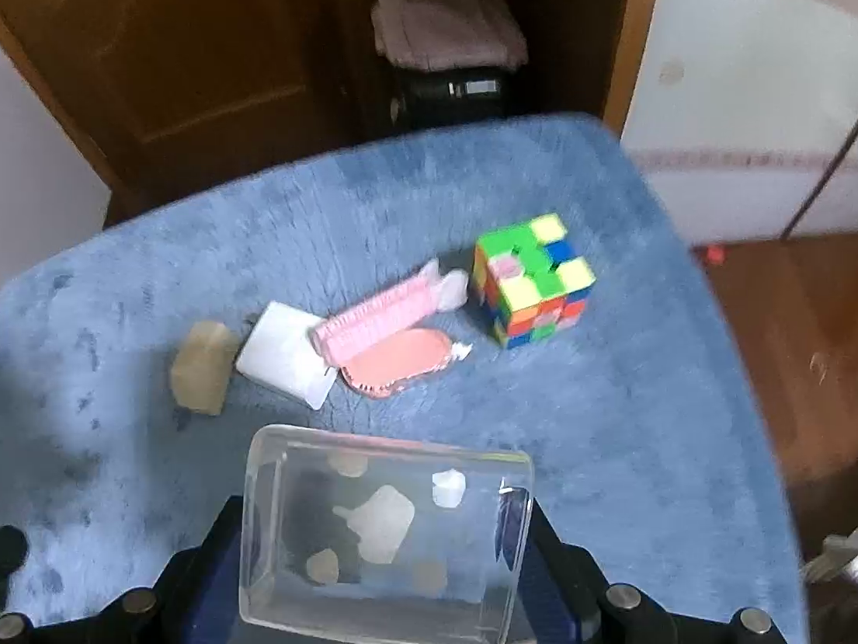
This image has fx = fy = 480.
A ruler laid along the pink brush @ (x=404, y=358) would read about 2.7 inches.
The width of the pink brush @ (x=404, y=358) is 1.2 inches.
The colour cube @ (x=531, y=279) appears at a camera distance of 10.2 inches.
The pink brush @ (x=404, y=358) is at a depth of 11.6 inches.
